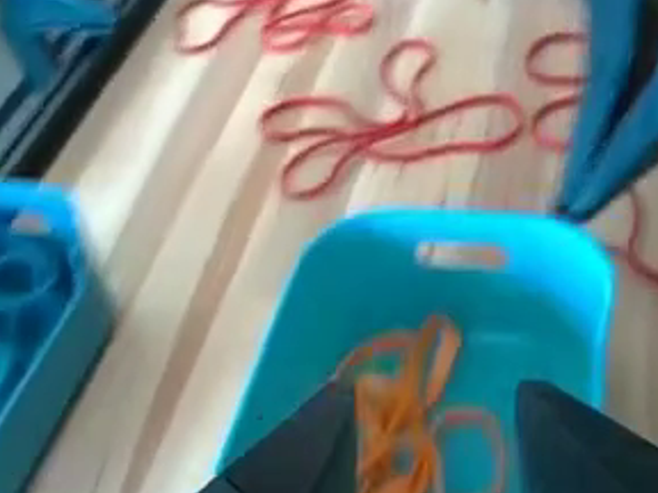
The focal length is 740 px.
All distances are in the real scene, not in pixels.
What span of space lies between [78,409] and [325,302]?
0.402ft

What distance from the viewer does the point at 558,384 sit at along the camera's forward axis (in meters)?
0.260

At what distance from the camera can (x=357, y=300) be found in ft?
0.895

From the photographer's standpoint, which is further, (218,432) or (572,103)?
(572,103)

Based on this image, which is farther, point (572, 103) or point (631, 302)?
point (572, 103)

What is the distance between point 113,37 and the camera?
49.2 centimetres

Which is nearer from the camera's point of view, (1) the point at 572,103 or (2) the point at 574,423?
(2) the point at 574,423

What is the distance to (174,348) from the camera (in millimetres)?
319

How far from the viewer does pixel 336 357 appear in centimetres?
26.6

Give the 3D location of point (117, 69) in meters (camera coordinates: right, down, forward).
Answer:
(-0.134, -0.112, 0.488)

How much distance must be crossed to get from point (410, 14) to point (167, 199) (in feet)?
0.616

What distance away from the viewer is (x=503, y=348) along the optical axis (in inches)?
10.74

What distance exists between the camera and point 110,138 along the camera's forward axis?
439mm

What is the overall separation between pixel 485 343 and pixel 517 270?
0.116 ft

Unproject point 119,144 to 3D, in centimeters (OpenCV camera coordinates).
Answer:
(-11.8, -5.7, 43.2)

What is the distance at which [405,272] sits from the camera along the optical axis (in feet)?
0.889

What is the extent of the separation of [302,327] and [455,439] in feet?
0.220
